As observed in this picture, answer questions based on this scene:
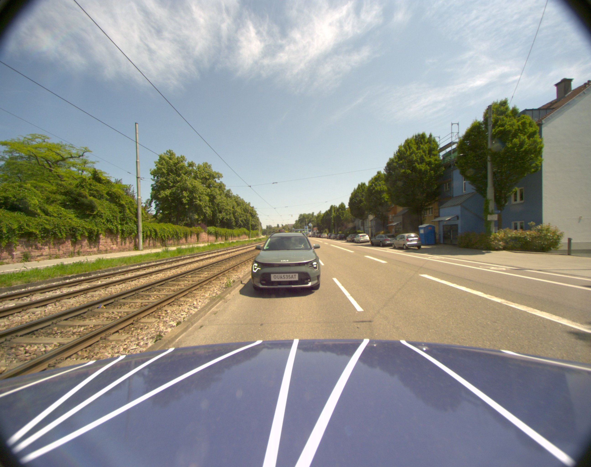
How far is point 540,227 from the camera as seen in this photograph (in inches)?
581

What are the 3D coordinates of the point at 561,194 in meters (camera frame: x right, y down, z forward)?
(19.38, -3.04, 15.16)

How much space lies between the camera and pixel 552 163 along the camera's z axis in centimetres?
1514

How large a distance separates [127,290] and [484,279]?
1190 cm

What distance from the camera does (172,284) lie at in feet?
24.9

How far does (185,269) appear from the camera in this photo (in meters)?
10.6

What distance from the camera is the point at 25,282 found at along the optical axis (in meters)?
6.80

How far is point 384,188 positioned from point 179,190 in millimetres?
35028

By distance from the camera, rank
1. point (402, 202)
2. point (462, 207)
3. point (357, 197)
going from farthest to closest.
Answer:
point (357, 197)
point (402, 202)
point (462, 207)

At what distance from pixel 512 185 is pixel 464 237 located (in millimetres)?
4658

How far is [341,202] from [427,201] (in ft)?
140

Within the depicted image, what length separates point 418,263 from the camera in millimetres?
10399

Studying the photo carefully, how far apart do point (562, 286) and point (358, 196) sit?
41.8 metres

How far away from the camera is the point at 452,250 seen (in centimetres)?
1717

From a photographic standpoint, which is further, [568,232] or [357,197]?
[357,197]

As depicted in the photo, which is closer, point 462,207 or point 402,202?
point 462,207

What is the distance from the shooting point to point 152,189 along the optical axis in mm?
39819

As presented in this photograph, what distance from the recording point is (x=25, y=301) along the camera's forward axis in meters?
5.80

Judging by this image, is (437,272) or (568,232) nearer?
(437,272)

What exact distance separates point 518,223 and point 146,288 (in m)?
25.4

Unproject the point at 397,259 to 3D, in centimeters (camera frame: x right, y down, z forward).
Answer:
(582, 139, 1197)

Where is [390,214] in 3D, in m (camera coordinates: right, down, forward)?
(18.46, -4.26, 40.87)

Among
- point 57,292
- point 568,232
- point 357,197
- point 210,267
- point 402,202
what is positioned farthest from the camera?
point 357,197
